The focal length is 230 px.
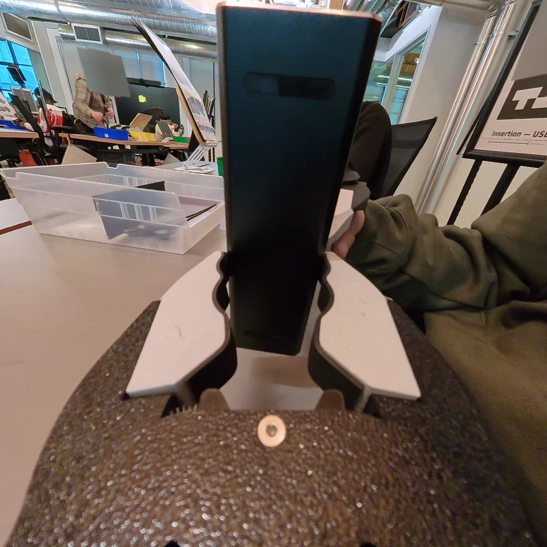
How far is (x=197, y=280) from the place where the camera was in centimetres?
10.1

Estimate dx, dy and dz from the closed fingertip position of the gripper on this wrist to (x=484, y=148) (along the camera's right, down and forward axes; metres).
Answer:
(0.564, -0.323, 0.470)

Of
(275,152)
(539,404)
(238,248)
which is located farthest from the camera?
(539,404)

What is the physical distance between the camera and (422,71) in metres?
3.04

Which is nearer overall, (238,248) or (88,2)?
(238,248)

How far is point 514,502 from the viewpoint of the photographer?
0.498ft

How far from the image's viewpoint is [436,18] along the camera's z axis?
9.237 feet

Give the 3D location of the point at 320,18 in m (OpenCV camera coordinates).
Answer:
(0.014, -0.074, 0.067)

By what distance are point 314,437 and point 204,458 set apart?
2.2 centimetres

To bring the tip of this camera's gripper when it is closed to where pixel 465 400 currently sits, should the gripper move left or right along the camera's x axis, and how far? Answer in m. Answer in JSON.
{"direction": "right", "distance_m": 0.049}

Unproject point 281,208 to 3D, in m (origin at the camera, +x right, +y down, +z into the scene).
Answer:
(0.003, -0.029, 0.101)

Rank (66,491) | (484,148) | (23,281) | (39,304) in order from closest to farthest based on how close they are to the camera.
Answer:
(66,491)
(39,304)
(23,281)
(484,148)

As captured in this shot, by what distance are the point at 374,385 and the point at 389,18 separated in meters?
5.12

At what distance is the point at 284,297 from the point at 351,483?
0.296 ft

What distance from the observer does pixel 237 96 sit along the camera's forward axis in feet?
0.26

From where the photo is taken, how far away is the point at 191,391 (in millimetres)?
63

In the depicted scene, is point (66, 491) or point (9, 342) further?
point (9, 342)

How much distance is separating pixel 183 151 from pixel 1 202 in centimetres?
444.1

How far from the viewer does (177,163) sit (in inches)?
53.86

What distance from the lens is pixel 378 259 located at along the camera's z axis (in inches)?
10.81

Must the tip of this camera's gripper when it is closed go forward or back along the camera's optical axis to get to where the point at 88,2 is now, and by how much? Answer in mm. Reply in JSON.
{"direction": "forward", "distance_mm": 3929}

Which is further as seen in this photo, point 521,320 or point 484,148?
point 484,148

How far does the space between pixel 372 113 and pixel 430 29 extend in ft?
11.66

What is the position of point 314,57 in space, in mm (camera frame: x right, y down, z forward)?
(13, -68, 72)

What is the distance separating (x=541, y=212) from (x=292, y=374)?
30.5cm

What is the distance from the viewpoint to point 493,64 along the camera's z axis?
2.60 meters

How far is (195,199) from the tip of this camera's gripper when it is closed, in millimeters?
451
